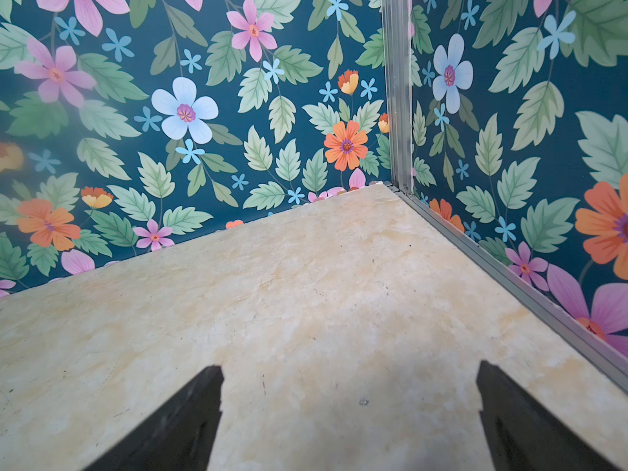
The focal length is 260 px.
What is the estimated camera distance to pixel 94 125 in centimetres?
41.7

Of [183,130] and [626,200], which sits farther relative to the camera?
[183,130]

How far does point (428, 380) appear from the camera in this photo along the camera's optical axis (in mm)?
208

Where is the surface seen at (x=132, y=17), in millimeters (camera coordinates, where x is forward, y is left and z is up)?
(373, 239, 271)

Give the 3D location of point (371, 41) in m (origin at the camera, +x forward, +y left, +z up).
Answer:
(0.431, -0.098, 0.306)

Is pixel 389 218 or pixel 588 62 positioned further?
pixel 389 218

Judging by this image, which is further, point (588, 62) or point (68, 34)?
point (68, 34)

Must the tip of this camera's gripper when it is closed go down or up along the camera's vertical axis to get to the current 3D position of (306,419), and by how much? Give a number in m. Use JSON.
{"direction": "down", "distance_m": 0.084}

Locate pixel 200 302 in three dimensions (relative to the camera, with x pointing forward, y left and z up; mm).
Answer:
(350, 140, -78)

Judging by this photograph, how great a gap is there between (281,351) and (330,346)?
4.8cm

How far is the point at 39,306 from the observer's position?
429 mm

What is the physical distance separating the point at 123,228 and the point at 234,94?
0.290 m

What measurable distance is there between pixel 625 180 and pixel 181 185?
55.9 cm

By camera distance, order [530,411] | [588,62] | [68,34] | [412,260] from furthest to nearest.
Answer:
[68,34] → [412,260] → [588,62] → [530,411]

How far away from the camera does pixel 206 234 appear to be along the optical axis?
520 mm

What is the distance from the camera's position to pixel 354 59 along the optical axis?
438 mm

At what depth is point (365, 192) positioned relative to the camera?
0.518 meters

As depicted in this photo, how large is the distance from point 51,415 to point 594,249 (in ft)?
1.717

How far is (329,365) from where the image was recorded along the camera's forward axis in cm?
24.0

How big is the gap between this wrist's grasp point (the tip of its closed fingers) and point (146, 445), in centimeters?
5.9

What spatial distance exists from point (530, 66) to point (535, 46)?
1.6 centimetres

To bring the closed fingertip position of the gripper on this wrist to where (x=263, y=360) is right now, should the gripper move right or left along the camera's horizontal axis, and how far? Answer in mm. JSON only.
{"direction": "left", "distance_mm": 57}

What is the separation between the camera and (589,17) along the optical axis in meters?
0.180

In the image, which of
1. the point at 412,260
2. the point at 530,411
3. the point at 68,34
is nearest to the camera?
the point at 530,411

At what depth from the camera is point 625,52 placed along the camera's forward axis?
0.541ft

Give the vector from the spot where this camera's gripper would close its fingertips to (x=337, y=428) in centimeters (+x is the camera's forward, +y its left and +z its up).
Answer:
(10.3, -0.8, -8.5)

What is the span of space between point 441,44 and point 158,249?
0.554 metres
